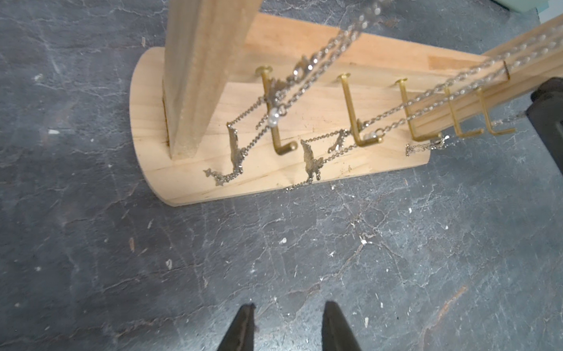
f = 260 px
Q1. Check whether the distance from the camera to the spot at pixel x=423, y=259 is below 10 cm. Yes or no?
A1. No.

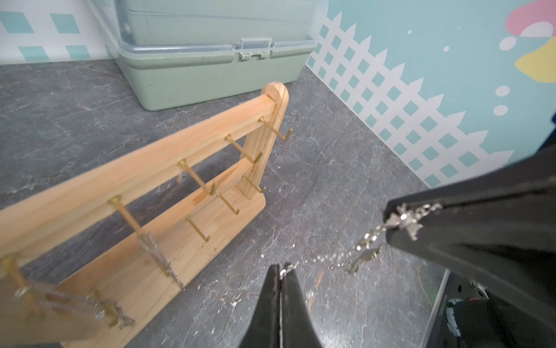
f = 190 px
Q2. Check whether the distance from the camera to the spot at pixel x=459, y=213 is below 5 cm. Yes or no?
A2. No.

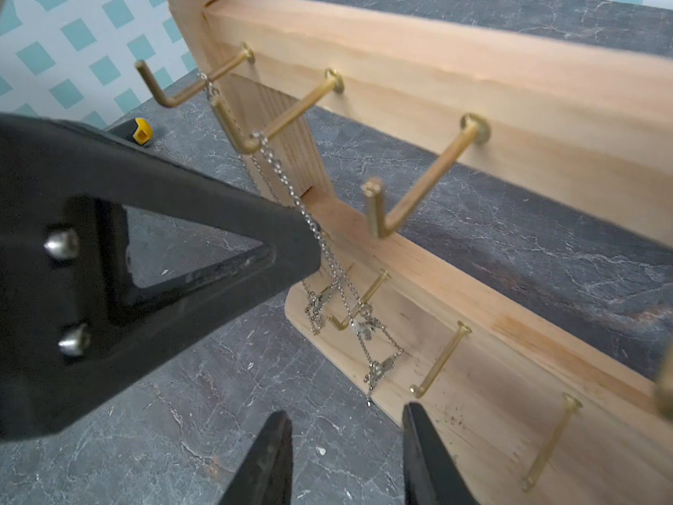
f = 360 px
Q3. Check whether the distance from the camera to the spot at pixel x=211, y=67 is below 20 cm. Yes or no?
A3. Yes.

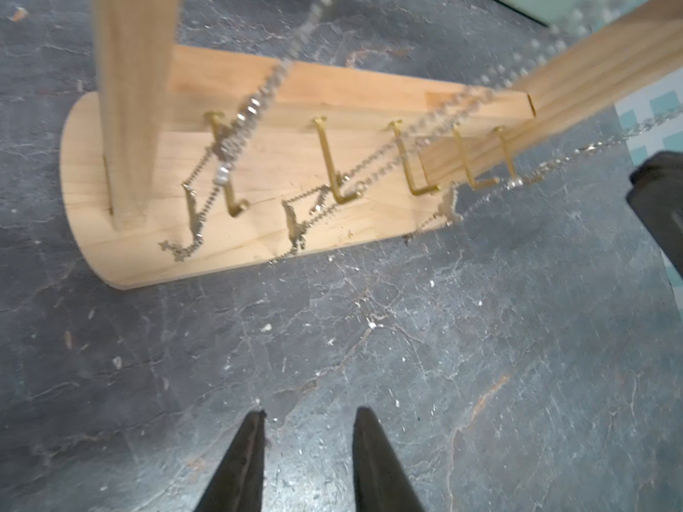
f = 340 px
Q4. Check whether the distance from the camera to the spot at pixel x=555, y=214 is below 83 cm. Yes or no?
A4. Yes.

